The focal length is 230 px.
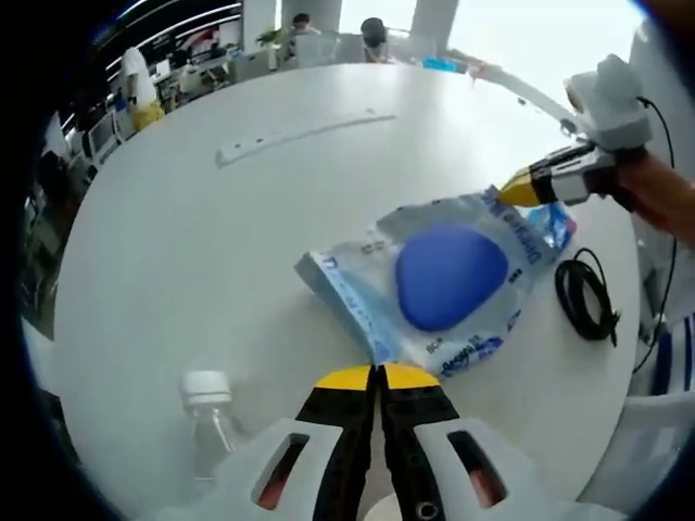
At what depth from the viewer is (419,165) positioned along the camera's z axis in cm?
25.9

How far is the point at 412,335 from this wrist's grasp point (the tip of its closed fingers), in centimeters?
3.5

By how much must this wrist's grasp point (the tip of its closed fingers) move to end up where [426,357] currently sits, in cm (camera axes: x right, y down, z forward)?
(3.8, 0.6, 1.0)

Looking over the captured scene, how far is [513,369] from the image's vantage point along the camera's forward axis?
0.144 m

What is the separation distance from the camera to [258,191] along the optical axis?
0.210 metres

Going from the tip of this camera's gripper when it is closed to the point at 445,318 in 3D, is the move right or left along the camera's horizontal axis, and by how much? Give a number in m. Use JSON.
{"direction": "right", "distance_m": 0.054}

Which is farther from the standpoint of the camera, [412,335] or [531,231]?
[531,231]

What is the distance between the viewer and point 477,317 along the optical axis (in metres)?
0.156

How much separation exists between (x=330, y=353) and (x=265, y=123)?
36.5cm

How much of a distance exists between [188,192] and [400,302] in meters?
0.272

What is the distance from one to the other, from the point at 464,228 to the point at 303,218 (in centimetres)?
14.1

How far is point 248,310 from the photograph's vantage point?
5.84 inches

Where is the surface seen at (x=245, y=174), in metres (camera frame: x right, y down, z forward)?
(-0.144, -0.109, 0.224)

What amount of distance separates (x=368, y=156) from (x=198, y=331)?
255 millimetres

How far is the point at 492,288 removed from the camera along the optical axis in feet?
0.547

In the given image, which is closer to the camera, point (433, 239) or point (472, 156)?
point (433, 239)

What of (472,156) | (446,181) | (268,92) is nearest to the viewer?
(446,181)

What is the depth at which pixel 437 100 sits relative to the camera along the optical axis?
1.458 feet

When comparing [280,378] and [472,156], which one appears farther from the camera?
[472,156]

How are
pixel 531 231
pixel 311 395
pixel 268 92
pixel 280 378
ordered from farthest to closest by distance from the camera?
pixel 268 92, pixel 531 231, pixel 280 378, pixel 311 395

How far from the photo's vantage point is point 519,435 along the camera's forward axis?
0.114 m

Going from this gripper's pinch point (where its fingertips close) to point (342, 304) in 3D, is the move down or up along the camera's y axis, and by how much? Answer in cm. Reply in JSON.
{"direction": "up", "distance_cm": 2.9}

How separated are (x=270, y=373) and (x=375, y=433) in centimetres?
7.7

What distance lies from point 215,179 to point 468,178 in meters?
0.315

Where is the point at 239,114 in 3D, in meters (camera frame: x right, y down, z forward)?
(-0.257, -0.302, 0.325)

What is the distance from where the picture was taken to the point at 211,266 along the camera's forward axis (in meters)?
0.162

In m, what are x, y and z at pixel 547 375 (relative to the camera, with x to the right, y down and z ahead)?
(0.156, 0.094, 0.141)
